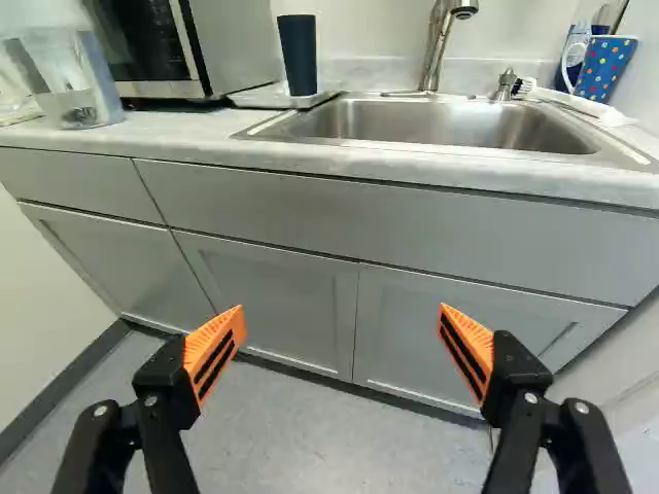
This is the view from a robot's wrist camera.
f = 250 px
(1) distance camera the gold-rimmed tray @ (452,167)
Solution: I don't see the gold-rimmed tray anywhere in the frame.
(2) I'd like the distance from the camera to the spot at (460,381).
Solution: The range from the camera to the spot at (460,381) is 64.2cm.
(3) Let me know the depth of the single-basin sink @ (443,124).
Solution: The estimated depth of the single-basin sink @ (443,124) from the camera is 65.8cm.
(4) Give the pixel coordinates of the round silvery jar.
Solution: I can't spot any round silvery jar.
